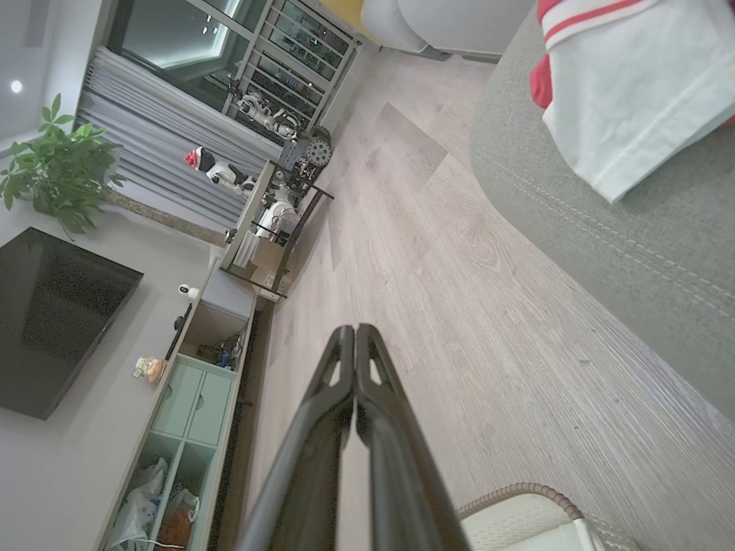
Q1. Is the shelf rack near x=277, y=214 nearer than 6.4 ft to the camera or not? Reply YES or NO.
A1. NO.

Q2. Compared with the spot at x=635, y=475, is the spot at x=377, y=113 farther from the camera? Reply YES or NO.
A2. YES.

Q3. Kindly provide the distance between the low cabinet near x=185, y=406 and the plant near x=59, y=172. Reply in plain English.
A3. Around 7.0 ft, point to point.

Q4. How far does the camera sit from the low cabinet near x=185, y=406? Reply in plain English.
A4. It's 5.6 ft away.

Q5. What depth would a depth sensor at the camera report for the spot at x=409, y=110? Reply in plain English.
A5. Around 5.8 ft.

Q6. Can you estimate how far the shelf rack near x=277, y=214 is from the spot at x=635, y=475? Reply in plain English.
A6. It's about 9.6 ft.

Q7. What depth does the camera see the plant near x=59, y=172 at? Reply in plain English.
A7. The depth is 8.6 ft.

